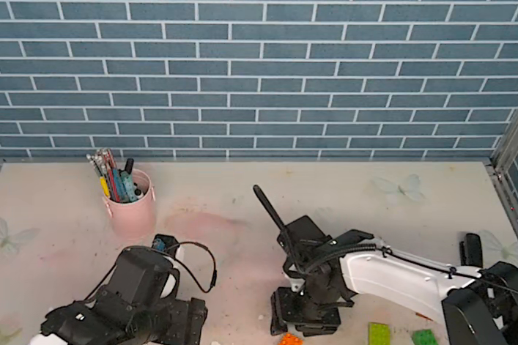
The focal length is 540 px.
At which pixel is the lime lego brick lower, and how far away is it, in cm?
(379, 334), 95.1 cm
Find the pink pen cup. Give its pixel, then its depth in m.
(133, 220), 1.064 m
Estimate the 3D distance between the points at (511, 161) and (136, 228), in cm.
87.1
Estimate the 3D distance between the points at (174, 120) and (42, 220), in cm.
35.4
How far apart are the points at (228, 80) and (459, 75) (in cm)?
47.2
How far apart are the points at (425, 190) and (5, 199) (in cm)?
92.4
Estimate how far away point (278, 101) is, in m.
1.15
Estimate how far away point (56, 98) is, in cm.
113.6
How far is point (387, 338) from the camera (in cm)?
95.7
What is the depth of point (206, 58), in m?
1.06
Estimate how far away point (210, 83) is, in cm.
111.1
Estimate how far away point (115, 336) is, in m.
0.58
